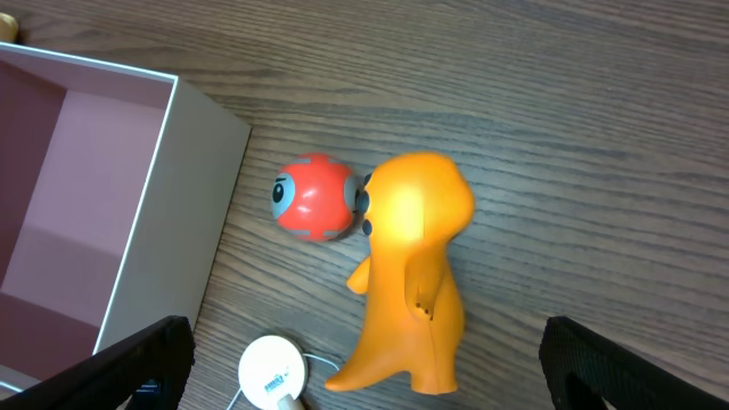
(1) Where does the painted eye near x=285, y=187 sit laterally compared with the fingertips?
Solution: 48 mm to the left.
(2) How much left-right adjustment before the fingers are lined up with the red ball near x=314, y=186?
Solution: 29 mm to the left.
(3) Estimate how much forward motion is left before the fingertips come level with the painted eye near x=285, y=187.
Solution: 139 mm.
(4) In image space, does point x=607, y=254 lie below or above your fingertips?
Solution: Above.
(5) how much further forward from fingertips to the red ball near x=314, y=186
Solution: 138 mm.
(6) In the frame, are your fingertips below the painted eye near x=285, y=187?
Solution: Yes.
